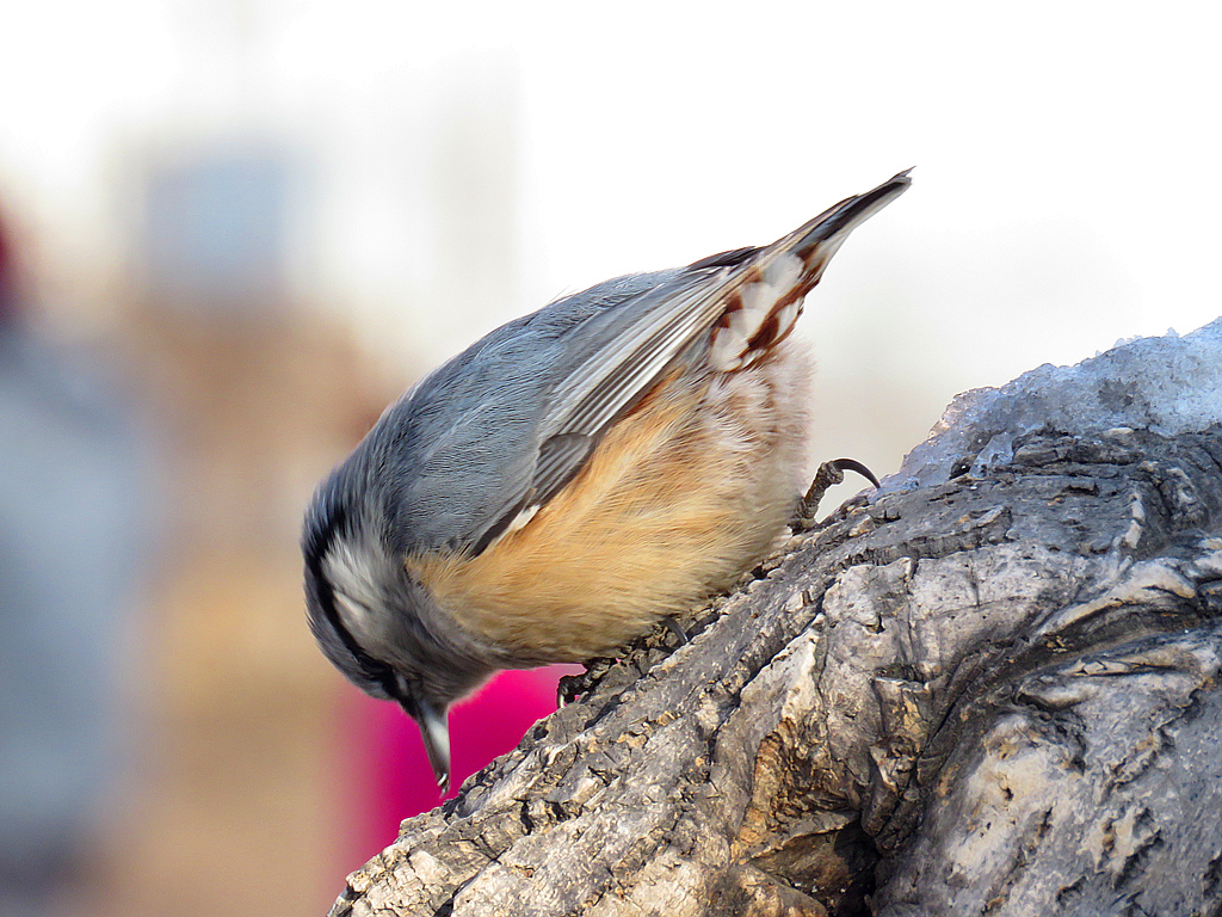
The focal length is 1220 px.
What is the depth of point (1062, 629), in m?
0.138
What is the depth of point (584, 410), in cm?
18.8
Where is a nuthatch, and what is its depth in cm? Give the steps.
Pixel: (571, 475)
Endpoints: (332, 657), (908, 183)
Size in the image = √((908 − 332)² + (657 − 183)²) = 746 px
True size ≈ 11.5 cm
Distance = focal length × true size ÷ size in the image = 1220 × 11.5 ÷ 746 = 18.8 cm
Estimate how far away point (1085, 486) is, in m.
0.153
